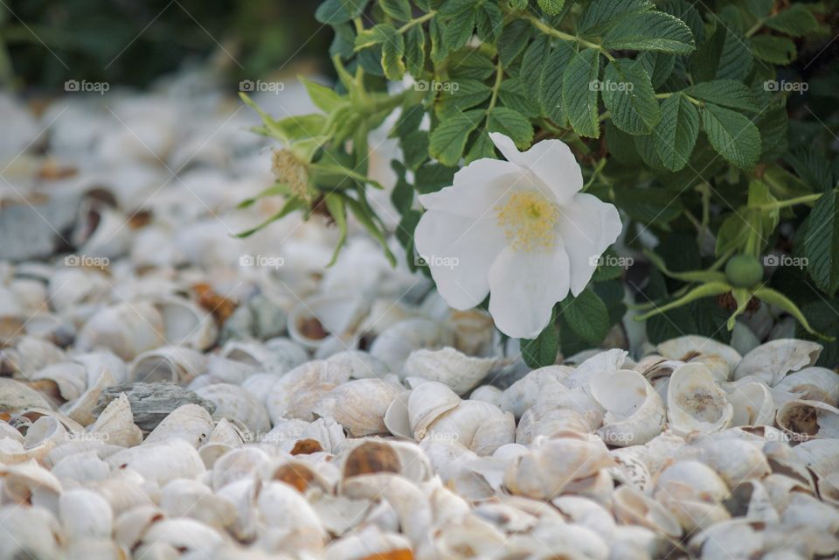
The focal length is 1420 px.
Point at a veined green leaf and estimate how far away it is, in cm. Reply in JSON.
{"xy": [650, 34], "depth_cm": 50.6}
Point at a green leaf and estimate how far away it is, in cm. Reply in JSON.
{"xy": [689, 297], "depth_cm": 56.0}
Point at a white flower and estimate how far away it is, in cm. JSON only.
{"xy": [516, 234], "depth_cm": 54.3}
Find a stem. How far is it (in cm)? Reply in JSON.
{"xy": [565, 35], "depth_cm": 52.5}
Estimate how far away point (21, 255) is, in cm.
73.4
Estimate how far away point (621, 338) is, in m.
0.61
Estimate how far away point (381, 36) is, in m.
0.54
